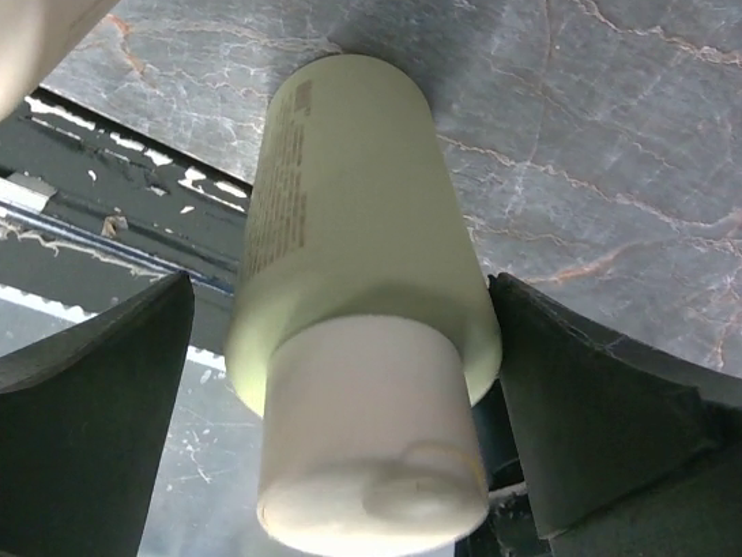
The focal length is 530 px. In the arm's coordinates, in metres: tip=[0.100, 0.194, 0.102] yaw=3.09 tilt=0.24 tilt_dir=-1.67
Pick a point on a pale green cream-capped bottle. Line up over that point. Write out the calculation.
Pale green cream-capped bottle: pixel (358, 217)
Where the gripper would land: (337, 291)
Gap right in the picture ~ 0.005 m
Gap up in the picture ~ 0.029 m
Picture right, in the arm's axes = (cos(yaw), sin(yaw)) = (cos(3.09), sin(3.09)) = (-0.999, 0.052)
Picture up, in the arm's axes = (-sin(yaw), cos(yaw)) = (-0.052, -0.999)
Move = gap right * picture right + gap up * picture up = 0.005 * (-0.999, 0.052) + 0.029 * (-0.052, -0.999) = (-0.007, -0.029) m
Target = tip + move = (0.100, 0.194) + (-0.007, -0.029) = (0.093, 0.165) m
Length of the move = sqrt((-0.007)**2 + (-0.029)**2) = 0.030 m
Lined up already (within 0.02 m)? 0.030 >= 0.02, so no
